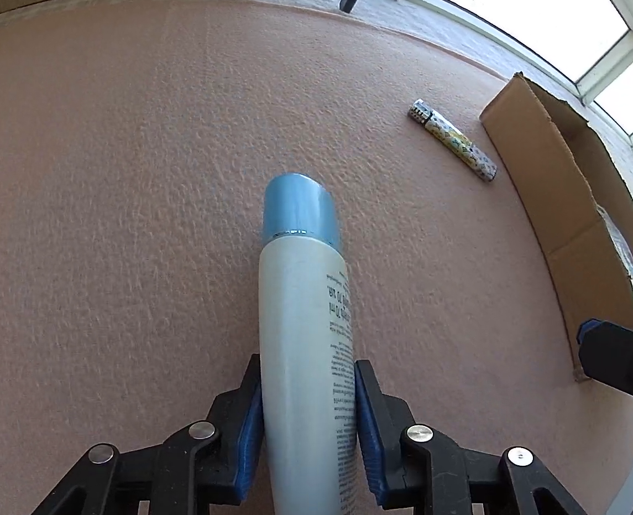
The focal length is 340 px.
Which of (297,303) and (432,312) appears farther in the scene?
(432,312)

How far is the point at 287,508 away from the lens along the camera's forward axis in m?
0.08

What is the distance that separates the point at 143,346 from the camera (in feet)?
0.38

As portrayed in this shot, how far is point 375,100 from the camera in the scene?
235 mm

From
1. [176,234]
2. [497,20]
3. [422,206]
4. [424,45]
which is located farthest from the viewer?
[497,20]

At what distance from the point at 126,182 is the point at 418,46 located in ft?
1.14

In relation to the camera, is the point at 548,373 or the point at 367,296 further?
the point at 548,373

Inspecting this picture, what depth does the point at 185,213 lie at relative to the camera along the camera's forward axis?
14.5 centimetres

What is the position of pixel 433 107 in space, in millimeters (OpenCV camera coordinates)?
(101, -131, 264)

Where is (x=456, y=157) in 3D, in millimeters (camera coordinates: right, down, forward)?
(108, -78, 240)

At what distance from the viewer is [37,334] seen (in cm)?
9.9

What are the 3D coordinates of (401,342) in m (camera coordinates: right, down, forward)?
(0.040, 0.040, 0.153)

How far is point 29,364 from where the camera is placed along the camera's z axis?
0.305ft

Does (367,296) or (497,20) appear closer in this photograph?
(367,296)

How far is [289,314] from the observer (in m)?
0.10

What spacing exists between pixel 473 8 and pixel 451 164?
551 millimetres

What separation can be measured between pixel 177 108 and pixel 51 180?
0.08 meters

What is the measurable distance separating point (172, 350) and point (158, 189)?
2.96 inches

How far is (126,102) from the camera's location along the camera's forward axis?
0.530ft

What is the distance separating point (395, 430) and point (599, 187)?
1.307ft

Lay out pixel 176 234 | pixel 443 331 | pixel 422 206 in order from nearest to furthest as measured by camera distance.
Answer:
pixel 176 234 < pixel 443 331 < pixel 422 206

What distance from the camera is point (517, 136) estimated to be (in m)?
0.24

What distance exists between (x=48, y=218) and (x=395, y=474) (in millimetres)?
166
